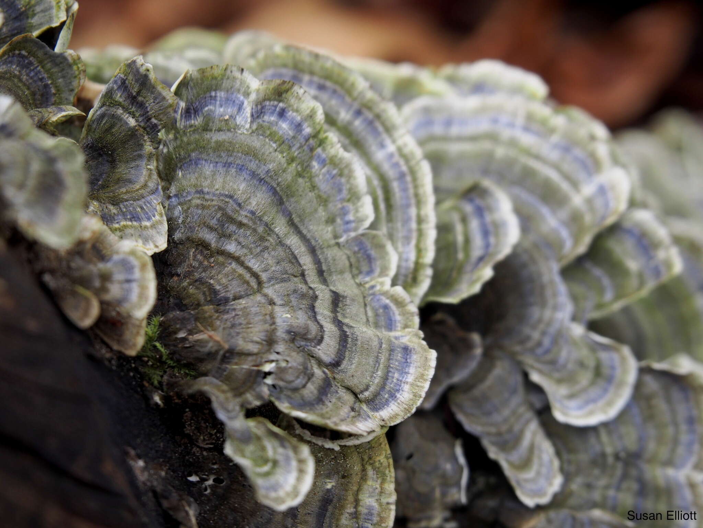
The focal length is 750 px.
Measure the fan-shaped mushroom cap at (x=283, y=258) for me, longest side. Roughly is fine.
About 52 mm.
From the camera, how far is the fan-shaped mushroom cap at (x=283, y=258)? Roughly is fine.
About 98 mm.
